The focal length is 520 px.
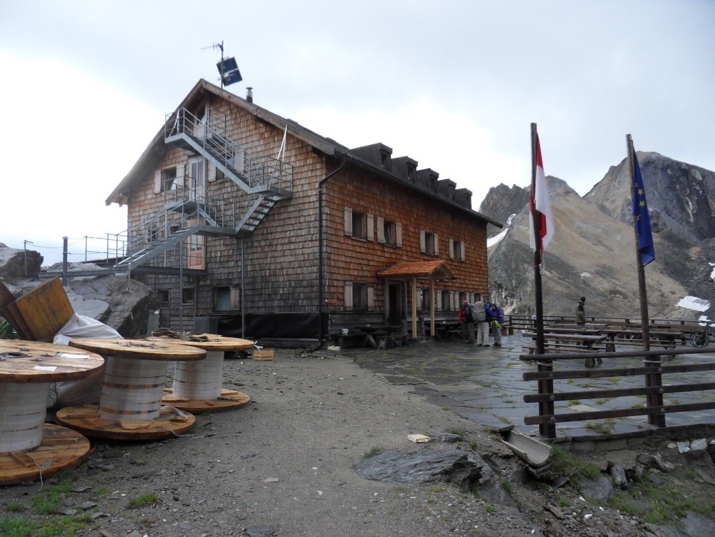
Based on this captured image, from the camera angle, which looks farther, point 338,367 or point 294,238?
point 294,238

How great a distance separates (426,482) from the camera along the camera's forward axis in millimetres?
4453

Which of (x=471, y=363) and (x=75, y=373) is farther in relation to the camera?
(x=471, y=363)

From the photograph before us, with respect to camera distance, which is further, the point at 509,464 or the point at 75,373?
the point at 509,464

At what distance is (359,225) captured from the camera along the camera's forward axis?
18922mm

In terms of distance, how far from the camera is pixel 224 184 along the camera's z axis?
19.3 metres

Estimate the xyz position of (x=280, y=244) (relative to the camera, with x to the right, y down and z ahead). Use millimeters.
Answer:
(-2615, -816, 17672)

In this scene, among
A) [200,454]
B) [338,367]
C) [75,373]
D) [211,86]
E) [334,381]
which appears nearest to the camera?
[75,373]

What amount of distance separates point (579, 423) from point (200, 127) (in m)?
17.6

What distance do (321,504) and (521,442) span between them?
2961mm

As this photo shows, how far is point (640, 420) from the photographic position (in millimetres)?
7160

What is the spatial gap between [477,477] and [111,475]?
3.16 meters

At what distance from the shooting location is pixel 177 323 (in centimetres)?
2000

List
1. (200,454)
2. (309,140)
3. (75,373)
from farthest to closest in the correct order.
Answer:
1. (309,140)
2. (200,454)
3. (75,373)

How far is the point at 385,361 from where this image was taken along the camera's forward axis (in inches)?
541

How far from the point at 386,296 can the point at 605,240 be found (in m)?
64.7

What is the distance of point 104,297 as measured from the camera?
14.4 m

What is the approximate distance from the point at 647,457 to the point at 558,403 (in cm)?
202

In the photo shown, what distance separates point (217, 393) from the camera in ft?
22.9

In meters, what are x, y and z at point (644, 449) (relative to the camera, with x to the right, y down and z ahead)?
(3.53, 2.22, 6.42)

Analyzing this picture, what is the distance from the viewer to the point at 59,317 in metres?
6.00

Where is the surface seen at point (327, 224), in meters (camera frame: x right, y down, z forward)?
(-0.97, -1.42, 16.72)

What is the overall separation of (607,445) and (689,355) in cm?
1259
